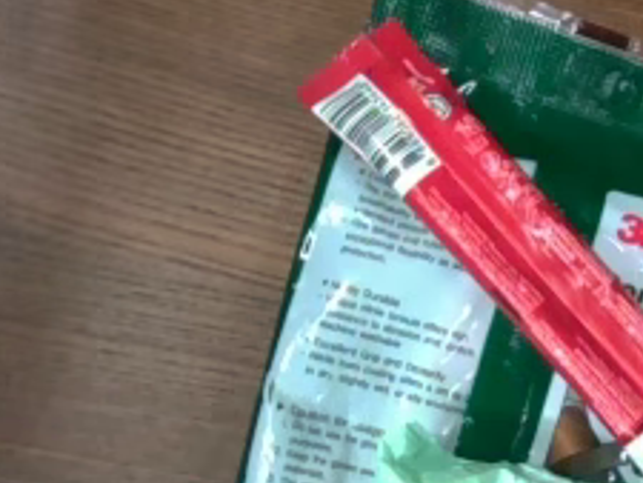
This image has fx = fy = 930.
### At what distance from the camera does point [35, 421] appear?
The distance from the camera to point [35, 421] is 26.5 centimeters.

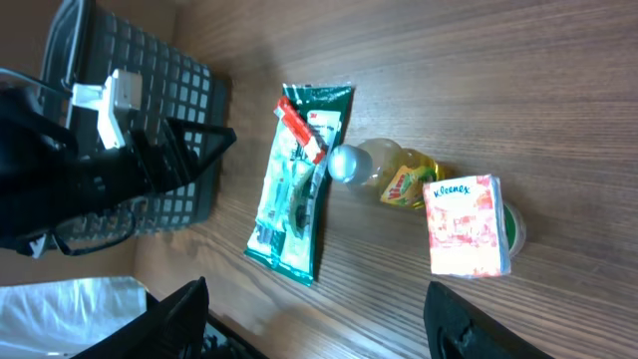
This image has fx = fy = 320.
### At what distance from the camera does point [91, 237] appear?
The distance from the camera to point [91, 237] is 50.6 centimeters.

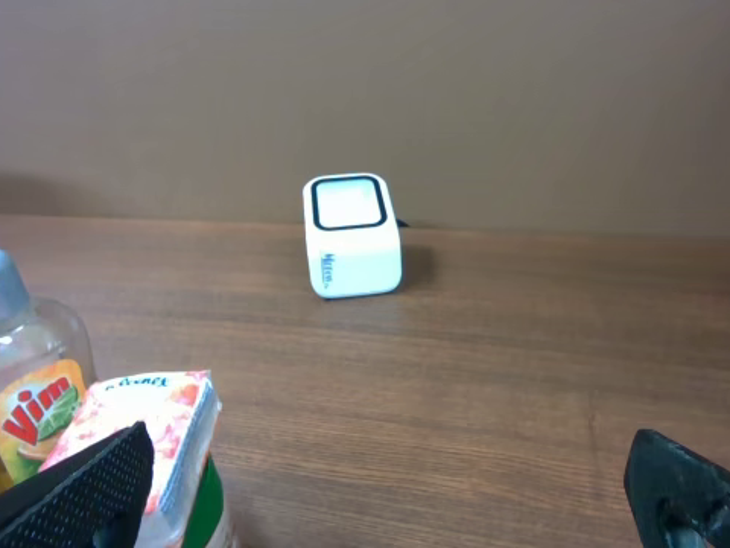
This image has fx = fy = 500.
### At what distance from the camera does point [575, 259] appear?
The distance from the camera to point [575, 259] is 52.9 centimeters.

